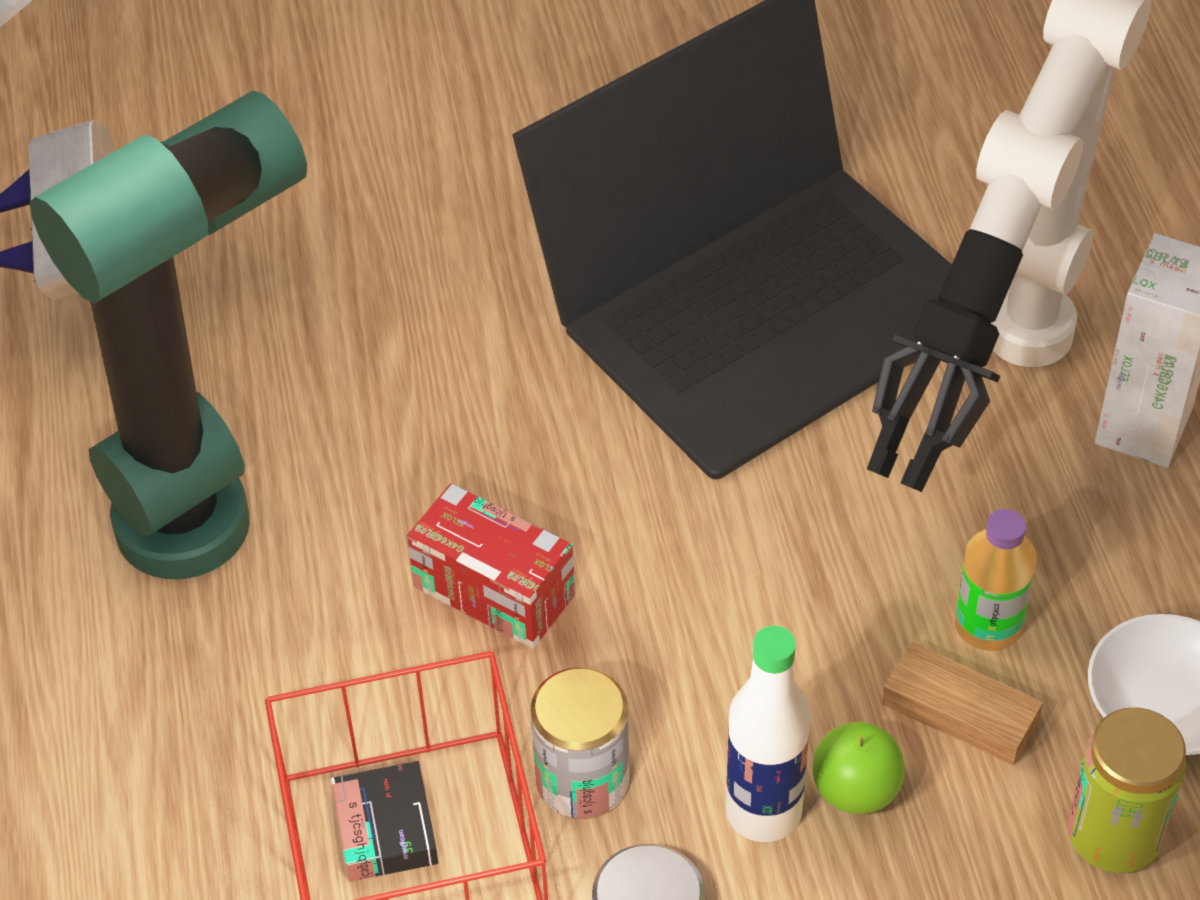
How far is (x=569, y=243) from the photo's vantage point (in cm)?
221.1

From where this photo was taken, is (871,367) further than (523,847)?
Yes

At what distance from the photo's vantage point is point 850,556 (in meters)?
2.098

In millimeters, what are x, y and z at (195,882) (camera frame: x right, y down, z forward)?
(-312, 333, 1917)

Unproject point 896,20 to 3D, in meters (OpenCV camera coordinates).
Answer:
(0.300, -0.434, 2.512)

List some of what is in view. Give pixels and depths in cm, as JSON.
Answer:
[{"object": "bottle", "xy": [996, 583], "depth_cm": 196.2}]

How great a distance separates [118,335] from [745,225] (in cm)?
68.5

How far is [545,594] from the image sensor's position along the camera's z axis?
2.015 metres

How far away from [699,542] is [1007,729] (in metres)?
0.315

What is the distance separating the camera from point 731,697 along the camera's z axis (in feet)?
6.602

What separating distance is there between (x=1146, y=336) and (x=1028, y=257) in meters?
0.142

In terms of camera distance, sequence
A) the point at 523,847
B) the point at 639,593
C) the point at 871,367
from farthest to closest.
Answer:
the point at 871,367
the point at 639,593
the point at 523,847

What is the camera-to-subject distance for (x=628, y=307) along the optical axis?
2.260 metres

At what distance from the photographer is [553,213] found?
86.11 inches

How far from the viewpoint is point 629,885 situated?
1869 mm

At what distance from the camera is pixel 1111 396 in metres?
2.113

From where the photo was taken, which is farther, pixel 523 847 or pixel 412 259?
pixel 412 259

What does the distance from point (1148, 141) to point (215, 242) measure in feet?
2.948
